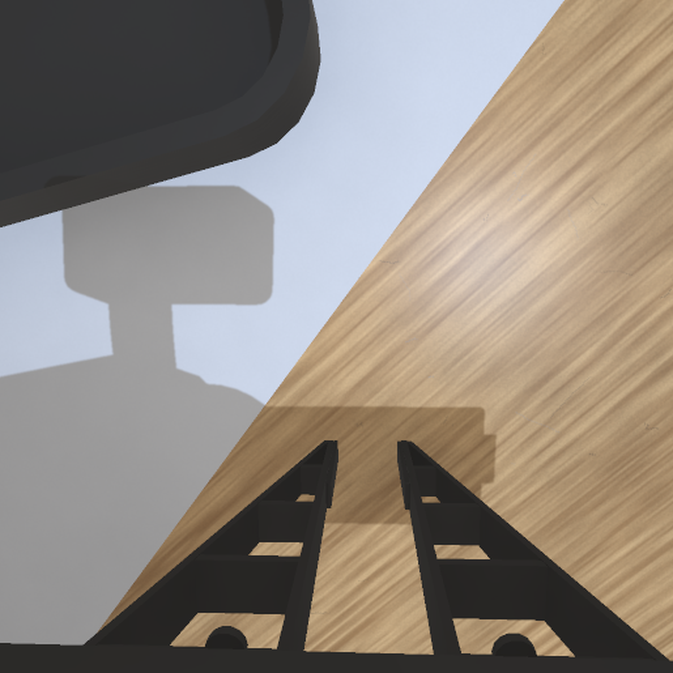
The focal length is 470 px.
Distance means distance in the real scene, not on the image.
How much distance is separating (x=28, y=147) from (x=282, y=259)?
0.292ft

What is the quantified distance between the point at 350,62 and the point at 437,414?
118mm

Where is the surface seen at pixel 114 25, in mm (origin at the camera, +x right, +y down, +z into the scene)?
(-68, -96, 147)

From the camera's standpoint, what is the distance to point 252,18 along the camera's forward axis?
144 millimetres

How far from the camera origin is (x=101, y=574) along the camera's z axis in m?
0.183

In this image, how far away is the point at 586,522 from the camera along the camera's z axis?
6.54 inches

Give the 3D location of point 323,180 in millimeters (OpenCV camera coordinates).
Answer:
(-4, -50, 153)

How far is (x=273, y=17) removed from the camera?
0.143 m

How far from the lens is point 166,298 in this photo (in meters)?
0.163

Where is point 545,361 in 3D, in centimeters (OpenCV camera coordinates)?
(7.1, 0.8, 15.8)

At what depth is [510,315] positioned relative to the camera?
0.512 feet

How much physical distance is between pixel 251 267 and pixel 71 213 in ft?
0.207

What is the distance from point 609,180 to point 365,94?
81 millimetres

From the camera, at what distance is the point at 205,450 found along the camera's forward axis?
0.171m

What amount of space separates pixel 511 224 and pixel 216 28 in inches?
4.32

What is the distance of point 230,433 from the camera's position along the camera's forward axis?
17.0cm

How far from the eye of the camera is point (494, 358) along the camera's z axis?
0.159m
